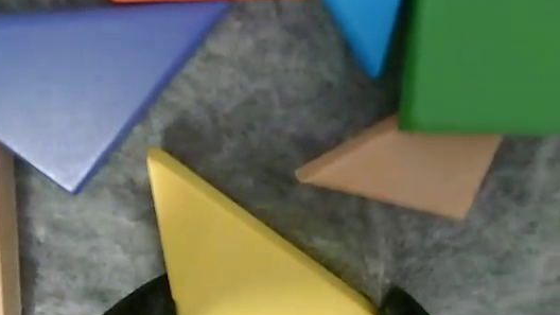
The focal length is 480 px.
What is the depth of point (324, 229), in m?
0.111
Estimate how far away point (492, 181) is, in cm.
10.4
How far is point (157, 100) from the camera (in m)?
0.098
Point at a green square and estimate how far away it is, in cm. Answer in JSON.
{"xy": [488, 44], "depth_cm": 7.7}
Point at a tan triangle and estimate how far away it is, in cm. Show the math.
Location: (408, 165)
Edge pixels: (387, 203), (404, 131)
Size in pixels = √((404 - 387)² + (203 - 131)²) = 74 px
Real size ≈ 1.5 cm
Depth = focal length × real size / size in pixels = 480 × 1.5 / 74 = 9.7 cm
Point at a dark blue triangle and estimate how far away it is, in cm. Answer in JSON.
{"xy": [54, 71], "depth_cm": 8.8}
